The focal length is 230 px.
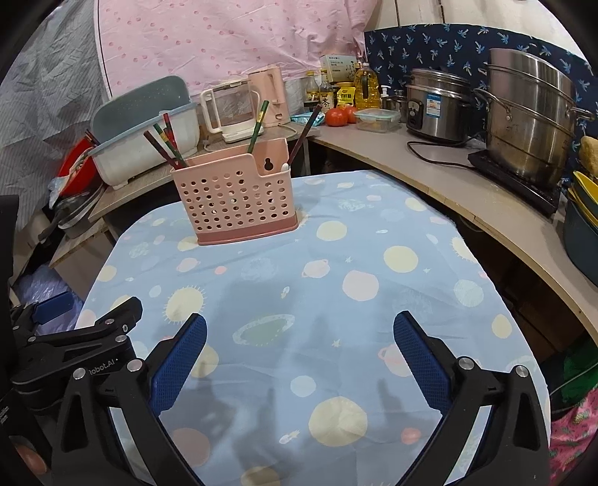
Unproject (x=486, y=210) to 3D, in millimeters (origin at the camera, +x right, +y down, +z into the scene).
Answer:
(354, -78, 333)

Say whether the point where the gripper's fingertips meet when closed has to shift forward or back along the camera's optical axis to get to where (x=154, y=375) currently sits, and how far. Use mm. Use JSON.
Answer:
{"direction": "back", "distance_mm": 73}

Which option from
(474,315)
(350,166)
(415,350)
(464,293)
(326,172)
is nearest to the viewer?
(415,350)

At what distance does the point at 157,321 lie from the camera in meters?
0.270

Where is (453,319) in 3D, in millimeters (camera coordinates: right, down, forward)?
(183, 82, 227)

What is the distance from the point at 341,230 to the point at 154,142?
0.322m

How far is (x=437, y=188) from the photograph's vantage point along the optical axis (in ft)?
1.314

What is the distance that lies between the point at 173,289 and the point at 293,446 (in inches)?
10.76

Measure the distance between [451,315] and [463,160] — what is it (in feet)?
1.723

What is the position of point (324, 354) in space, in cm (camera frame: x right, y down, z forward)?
(2.4, 10.7, 22.3)

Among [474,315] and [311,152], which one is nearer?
[474,315]

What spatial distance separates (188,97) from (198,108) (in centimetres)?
6.7

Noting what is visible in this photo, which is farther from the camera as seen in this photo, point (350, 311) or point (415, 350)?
point (350, 311)

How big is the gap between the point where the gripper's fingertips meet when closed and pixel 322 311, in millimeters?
141

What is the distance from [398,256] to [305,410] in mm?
241

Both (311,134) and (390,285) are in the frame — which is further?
(311,134)

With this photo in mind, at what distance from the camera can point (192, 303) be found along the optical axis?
0.957ft

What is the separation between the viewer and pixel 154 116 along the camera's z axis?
65.8 cm

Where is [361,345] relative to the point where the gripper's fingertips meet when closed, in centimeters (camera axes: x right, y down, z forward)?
(6.3, 6.3, 9.7)

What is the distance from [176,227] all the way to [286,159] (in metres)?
0.281

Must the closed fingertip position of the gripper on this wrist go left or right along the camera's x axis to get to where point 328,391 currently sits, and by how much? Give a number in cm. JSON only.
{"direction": "right", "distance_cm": 2.5}

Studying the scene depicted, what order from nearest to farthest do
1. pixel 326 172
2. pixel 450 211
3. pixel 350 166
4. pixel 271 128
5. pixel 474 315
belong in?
pixel 474 315 < pixel 450 211 < pixel 350 166 < pixel 271 128 < pixel 326 172

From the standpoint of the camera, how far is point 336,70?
0.918 m

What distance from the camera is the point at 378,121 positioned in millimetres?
678

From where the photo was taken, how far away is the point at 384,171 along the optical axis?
0.502 meters

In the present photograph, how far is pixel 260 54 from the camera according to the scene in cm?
73.2

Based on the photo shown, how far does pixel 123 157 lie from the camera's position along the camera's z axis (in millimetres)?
528
